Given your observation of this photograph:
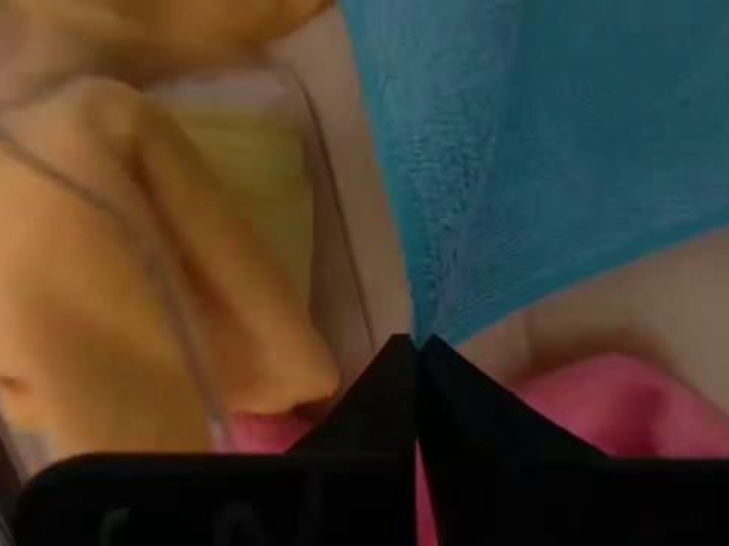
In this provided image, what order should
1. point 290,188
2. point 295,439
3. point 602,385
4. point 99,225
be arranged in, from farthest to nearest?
point 295,439 > point 290,188 > point 602,385 > point 99,225

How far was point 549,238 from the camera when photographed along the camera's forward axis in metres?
0.131

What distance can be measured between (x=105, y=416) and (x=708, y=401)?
0.506 feet

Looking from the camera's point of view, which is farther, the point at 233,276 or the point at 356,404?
the point at 233,276

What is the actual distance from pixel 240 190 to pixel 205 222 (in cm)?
2.1

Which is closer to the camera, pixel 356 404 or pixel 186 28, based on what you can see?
pixel 356 404

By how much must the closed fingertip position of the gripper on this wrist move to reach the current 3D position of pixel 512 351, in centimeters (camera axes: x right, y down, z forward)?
(3.3, 0.4, 4.2)

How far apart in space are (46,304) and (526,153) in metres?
0.121

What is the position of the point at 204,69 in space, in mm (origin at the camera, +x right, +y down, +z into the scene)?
(-52, -66, 161)

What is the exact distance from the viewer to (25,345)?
0.109 m

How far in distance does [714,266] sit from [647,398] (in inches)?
1.51

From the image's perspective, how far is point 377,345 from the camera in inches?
6.79

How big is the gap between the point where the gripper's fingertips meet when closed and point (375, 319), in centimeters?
6.1

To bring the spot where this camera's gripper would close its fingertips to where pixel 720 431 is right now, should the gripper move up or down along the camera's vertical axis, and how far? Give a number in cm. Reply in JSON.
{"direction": "down", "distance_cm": 2.1}

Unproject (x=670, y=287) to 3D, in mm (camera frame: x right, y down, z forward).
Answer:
(80, 4, 125)

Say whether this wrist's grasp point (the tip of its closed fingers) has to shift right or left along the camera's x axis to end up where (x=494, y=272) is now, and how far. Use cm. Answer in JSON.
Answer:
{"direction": "right", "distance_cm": 2.2}

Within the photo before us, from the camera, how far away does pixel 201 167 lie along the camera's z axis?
12.1 cm

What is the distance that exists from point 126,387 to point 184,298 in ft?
0.080

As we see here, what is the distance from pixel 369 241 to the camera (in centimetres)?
16.0

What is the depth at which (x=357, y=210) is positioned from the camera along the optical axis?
158mm

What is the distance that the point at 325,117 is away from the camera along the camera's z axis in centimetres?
15.2

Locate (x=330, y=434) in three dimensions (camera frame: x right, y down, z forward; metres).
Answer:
(-0.004, 0.021, 0.063)

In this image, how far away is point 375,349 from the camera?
0.568ft

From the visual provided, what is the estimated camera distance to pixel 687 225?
0.389ft

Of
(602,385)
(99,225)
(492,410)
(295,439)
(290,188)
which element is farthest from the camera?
(295,439)

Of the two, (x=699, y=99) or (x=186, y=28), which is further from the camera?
(x=186, y=28)

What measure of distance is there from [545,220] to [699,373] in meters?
0.059
